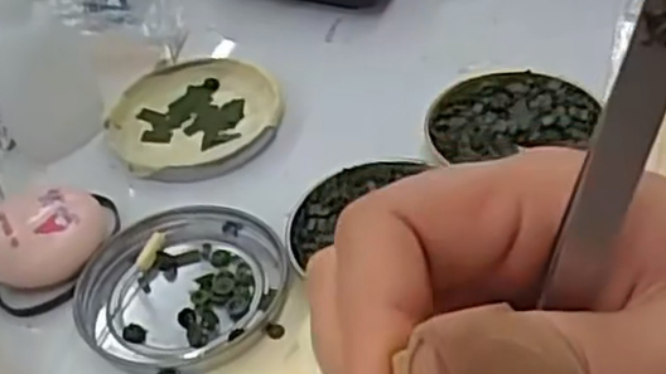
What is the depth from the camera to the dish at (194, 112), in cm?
42.2
